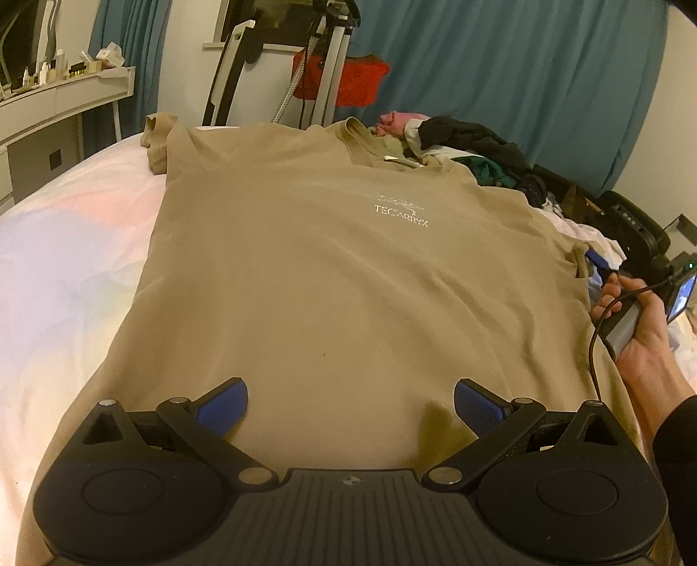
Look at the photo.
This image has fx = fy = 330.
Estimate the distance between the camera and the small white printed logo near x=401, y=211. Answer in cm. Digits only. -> 35.1
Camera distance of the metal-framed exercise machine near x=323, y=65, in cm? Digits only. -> 79.5
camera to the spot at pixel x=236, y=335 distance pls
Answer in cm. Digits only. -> 18.9
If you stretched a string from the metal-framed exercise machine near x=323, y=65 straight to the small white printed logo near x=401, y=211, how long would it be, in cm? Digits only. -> 78.2
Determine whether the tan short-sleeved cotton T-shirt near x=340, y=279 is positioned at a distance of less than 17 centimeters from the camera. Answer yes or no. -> no
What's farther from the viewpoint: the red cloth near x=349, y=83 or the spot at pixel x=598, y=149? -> spot at pixel x=598, y=149
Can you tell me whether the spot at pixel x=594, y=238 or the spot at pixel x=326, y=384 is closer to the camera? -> spot at pixel x=326, y=384
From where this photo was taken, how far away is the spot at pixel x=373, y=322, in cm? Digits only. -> 22.2
